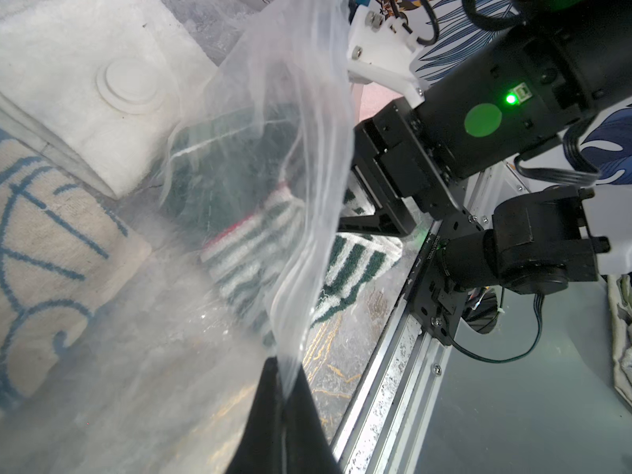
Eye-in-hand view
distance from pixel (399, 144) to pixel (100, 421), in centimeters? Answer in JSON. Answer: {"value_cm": 26.7}
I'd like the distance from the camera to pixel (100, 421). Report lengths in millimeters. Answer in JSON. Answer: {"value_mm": 175}
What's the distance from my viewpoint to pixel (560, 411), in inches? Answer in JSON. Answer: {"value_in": 16.7}
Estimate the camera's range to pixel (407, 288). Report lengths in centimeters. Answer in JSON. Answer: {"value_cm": 35.3}
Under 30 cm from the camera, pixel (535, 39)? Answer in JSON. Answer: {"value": true}
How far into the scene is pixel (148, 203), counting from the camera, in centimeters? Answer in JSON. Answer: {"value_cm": 22.2}
